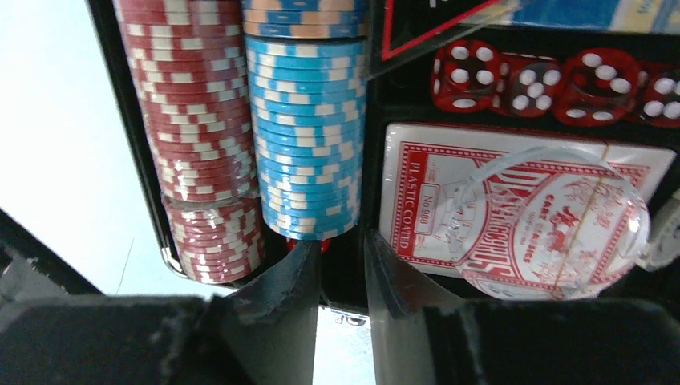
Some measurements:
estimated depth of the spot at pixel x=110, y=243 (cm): 23
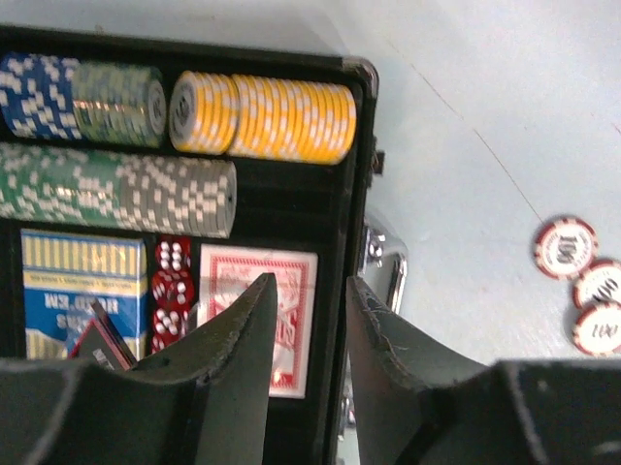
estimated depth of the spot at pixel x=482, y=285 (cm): 27
